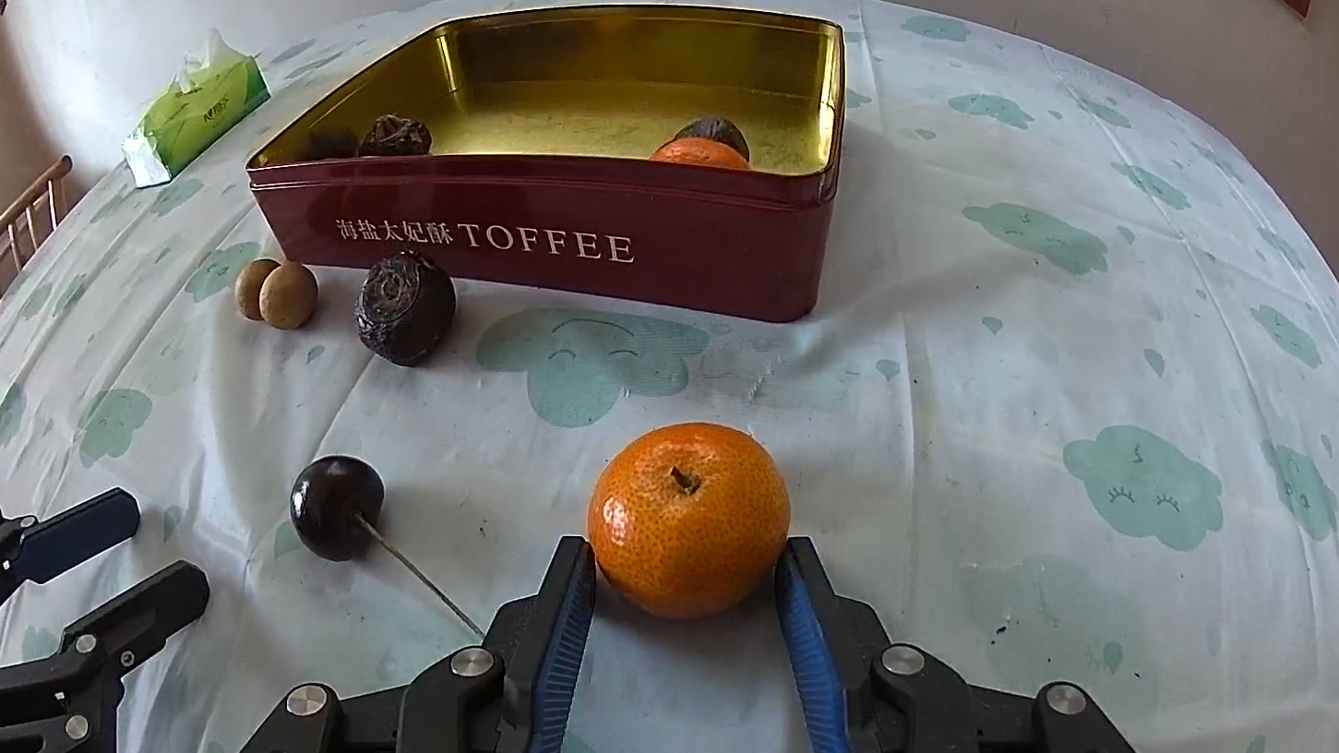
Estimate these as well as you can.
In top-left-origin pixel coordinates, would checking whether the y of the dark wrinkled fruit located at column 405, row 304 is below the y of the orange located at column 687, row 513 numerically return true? yes
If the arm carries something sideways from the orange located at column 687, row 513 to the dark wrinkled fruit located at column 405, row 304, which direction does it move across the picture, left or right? left
